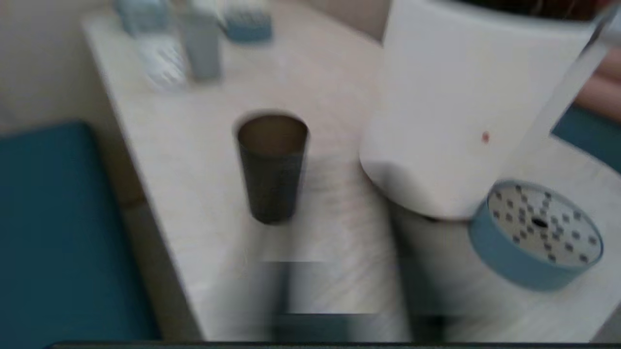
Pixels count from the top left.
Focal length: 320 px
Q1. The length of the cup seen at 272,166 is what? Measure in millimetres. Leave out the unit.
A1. 129

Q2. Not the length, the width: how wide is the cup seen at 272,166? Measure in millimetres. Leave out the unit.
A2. 63

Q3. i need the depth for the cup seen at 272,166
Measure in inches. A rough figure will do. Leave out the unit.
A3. 12

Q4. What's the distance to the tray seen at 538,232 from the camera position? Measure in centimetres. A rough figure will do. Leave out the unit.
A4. 35

